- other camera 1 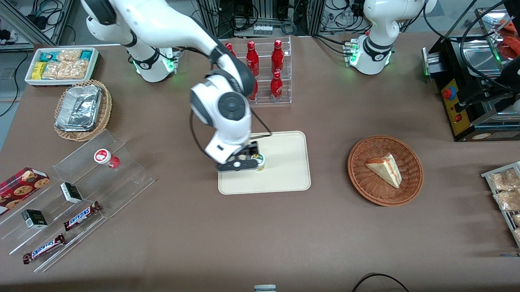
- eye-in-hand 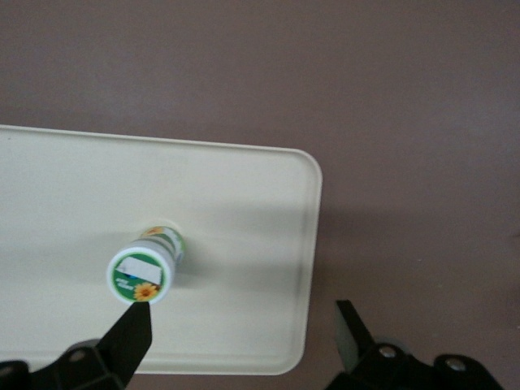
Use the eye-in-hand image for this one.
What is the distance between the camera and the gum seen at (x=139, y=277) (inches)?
About 10.1 inches.
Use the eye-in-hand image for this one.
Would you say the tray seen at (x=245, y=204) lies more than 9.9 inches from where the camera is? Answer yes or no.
Yes.
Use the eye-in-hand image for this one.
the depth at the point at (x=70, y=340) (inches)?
The depth is 14.0 inches.
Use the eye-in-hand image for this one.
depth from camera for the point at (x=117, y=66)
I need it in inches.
Around 12.7 inches.
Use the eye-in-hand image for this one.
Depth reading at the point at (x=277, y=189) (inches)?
13.9 inches or so.
